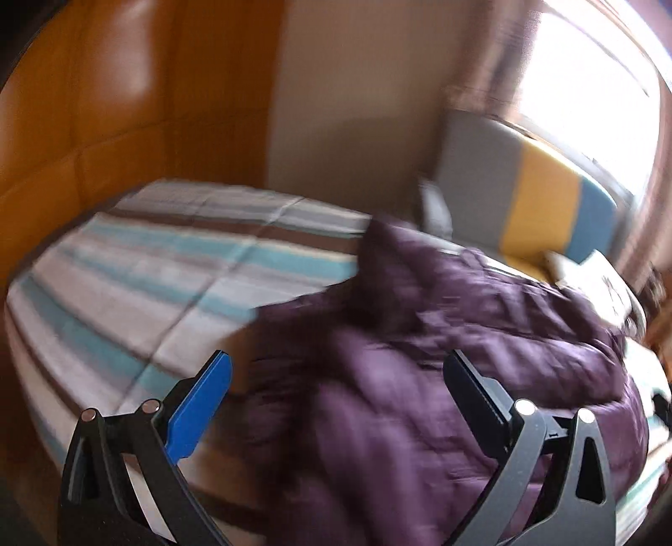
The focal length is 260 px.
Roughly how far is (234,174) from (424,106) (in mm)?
1068

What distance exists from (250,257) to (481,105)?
3.918 feet

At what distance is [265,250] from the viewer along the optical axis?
324mm

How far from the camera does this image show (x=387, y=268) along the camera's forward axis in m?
0.170

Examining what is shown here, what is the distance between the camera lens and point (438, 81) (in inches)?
35.82

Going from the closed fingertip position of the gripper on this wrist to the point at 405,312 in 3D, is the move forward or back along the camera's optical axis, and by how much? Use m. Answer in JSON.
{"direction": "forward", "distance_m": 0.030}

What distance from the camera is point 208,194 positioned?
46.9cm

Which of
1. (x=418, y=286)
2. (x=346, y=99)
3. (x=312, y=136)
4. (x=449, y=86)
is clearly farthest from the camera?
(x=312, y=136)

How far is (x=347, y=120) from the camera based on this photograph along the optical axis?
3.934 feet

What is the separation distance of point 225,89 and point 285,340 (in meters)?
1.266

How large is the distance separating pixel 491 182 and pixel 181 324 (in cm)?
109.2

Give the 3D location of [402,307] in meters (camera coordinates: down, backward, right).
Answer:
(0.019, -0.161, 0.045)

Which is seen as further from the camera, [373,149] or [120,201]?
[373,149]

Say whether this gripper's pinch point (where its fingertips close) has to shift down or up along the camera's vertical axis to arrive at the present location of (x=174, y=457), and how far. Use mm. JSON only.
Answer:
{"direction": "down", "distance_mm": 19}

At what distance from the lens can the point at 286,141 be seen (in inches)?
54.46

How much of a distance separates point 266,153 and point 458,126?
3.762 ft

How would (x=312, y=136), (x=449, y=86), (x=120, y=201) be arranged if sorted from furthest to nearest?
(x=312, y=136), (x=449, y=86), (x=120, y=201)

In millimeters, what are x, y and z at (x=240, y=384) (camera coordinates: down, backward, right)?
(82, -176, -71)

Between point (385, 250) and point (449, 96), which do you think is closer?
point (385, 250)

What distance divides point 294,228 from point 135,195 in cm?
44.5

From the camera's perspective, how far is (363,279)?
0.174 m

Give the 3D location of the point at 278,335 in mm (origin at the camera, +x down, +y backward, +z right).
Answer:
(41, -176, -38)

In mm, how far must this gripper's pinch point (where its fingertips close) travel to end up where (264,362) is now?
61

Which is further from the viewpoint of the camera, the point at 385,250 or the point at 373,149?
the point at 373,149

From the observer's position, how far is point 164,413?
0.060m

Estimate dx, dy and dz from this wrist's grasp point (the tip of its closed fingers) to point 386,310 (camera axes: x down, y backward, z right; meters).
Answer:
(-0.014, -0.032, 0.034)

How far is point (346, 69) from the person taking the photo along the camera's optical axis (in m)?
1.036
